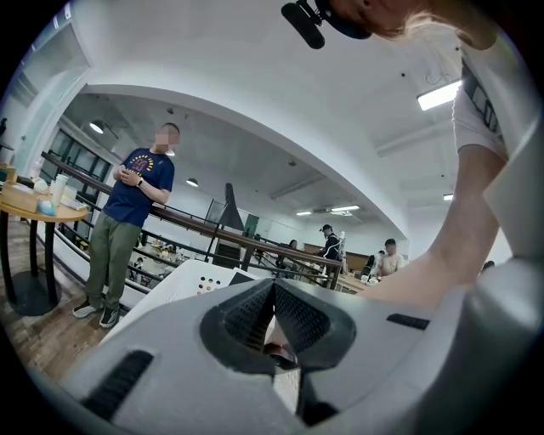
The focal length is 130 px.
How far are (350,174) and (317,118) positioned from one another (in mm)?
976

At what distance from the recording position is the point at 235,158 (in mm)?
4184

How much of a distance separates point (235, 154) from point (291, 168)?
1.913 meters

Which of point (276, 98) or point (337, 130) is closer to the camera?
point (276, 98)

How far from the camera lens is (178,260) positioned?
6393mm

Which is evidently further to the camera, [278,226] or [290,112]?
[278,226]

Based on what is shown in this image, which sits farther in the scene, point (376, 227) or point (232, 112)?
point (376, 227)

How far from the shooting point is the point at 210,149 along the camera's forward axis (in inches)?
153.75

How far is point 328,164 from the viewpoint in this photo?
1.521 m

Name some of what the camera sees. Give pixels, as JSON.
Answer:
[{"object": "round table", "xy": [65, 215]}, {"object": "person", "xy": [128, 230]}]

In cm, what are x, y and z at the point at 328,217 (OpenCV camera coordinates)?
(296.9, 2.0, 626.8)

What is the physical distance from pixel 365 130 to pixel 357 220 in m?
3.864

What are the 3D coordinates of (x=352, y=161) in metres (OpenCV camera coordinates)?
(1.333, -0.915, 1.794)

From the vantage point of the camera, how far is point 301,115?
142.5 centimetres

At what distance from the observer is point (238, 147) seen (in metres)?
3.596

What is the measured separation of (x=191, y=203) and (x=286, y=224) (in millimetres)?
4706

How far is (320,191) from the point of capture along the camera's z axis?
4.917 m

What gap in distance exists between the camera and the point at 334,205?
5465mm
